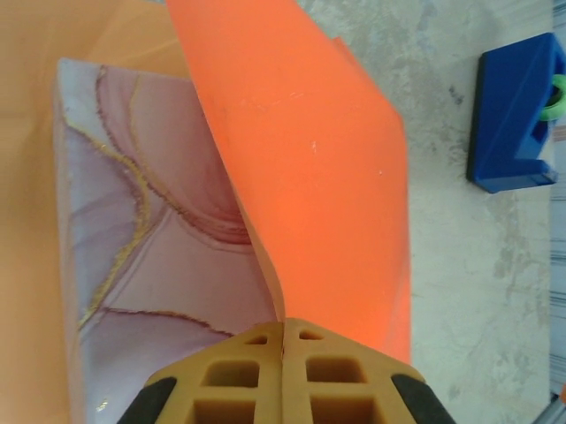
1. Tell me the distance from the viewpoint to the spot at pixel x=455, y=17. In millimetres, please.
354mm
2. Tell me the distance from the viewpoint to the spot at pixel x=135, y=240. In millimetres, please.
104mm
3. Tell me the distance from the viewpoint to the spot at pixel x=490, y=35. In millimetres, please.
407mm
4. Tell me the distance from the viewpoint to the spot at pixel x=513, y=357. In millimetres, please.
459mm
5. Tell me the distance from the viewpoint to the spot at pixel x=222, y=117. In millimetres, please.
125mm
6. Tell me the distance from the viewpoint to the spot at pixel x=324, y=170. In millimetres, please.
153mm
